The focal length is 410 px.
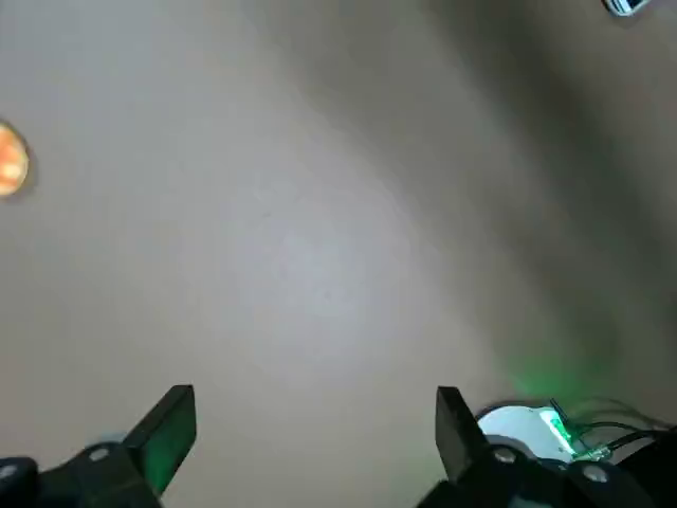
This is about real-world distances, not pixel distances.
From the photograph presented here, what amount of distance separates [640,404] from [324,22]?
0.786 meters

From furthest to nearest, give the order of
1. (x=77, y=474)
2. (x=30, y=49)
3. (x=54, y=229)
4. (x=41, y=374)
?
(x=41, y=374)
(x=54, y=229)
(x=30, y=49)
(x=77, y=474)

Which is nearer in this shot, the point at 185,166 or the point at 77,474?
the point at 77,474

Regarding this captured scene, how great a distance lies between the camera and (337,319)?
61.9 centimetres

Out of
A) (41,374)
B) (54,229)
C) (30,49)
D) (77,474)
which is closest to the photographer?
(77,474)

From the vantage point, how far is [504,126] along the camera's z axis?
55.5 centimetres

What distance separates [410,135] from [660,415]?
2.146 feet

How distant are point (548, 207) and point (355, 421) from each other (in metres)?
0.446

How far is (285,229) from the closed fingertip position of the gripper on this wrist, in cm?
43.5

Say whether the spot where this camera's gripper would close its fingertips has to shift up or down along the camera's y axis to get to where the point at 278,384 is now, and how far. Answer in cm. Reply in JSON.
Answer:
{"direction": "down", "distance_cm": 14.5}

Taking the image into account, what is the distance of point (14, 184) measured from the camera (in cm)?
52.5

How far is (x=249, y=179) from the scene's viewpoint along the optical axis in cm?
55.3

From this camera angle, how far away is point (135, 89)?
0.513 metres

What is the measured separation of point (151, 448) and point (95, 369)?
24.09 inches

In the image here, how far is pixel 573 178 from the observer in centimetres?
58.1

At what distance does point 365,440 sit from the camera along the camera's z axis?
68.4 cm

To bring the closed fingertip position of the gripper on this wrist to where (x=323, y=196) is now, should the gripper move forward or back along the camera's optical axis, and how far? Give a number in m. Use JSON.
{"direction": "forward", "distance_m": 0.410}

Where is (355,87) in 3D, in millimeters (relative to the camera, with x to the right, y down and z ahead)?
(20, -223, 529)

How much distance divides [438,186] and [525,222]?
142 millimetres

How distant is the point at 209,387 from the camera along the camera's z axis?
2.092 feet

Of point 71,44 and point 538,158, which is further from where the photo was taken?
point 538,158

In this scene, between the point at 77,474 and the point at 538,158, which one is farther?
the point at 538,158

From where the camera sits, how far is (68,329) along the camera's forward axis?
0.596 metres

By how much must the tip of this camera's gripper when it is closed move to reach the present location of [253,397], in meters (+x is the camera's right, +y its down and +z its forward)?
(-0.129, 0.167, 0.491)

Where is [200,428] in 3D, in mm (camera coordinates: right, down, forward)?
(-225, 271, 658)

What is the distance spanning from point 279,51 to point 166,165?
20.8cm

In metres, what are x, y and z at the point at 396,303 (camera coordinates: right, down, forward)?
(0.084, 0.065, 0.617)
